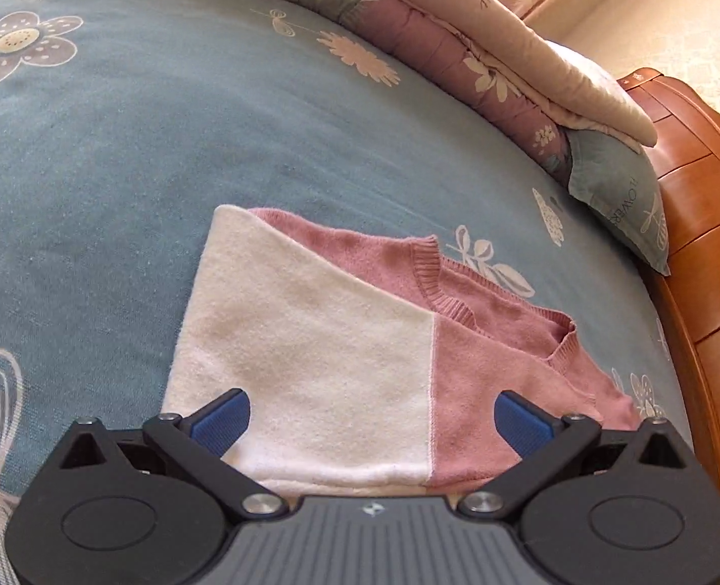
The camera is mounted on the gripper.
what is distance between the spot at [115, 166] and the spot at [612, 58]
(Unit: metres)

2.132 m.

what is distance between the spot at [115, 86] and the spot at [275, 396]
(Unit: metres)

0.265 m.

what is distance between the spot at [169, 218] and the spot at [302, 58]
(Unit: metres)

0.318 m.

